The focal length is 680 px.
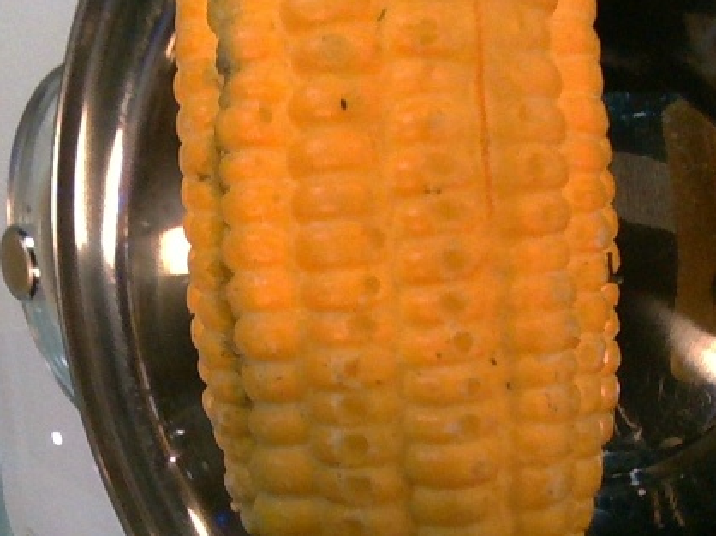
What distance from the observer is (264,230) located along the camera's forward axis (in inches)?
2.50

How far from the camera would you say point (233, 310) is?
66 millimetres

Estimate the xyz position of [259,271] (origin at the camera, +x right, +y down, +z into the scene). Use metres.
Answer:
(-0.009, 0.000, 0.064)

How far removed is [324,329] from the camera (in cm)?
6.2

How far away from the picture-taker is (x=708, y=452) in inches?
7.22

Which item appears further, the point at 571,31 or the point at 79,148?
the point at 79,148

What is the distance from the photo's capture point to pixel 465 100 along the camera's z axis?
6.2 centimetres

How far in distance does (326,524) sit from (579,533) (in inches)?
1.05

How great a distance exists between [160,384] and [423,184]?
0.513ft

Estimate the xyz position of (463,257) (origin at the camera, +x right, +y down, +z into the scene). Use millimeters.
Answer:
(9, -1, 62)

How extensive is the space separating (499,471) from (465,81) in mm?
36

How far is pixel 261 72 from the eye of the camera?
64mm

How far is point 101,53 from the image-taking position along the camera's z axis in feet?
0.585

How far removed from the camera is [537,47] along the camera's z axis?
0.065 metres

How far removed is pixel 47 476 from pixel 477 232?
1.970ft

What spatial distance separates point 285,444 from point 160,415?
5.74 inches

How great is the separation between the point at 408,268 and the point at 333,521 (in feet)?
0.081

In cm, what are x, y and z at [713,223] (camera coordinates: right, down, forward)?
(9.3, -1.2, 17.9)

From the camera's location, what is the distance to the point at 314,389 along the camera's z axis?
6.3 cm

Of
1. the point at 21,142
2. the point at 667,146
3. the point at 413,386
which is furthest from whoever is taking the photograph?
the point at 21,142

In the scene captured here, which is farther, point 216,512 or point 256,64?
point 216,512

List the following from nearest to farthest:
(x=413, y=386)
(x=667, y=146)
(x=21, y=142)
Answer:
(x=413, y=386) → (x=667, y=146) → (x=21, y=142)

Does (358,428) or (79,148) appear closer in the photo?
(358,428)
